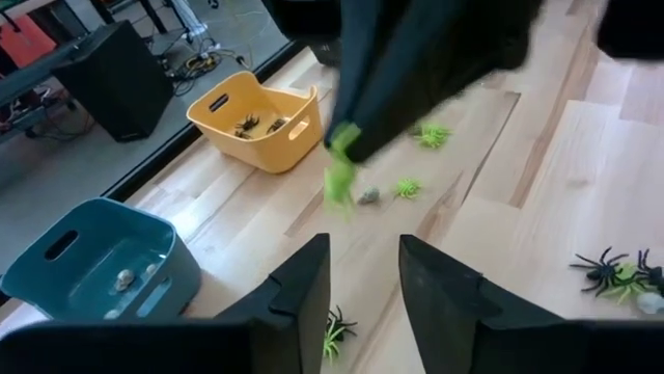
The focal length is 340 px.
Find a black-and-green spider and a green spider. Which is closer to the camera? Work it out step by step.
Black-and-green spider: pixel (337, 327), depth ≈ 24.2 cm
Green spider: pixel (630, 287), depth ≈ 21.2 cm
Depths: 21.2 < 24.2
Answer: green spider
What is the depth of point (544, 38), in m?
0.421
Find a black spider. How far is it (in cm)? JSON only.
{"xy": [603, 274], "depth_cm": 22.1}
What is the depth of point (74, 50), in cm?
205.1
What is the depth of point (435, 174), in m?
0.319
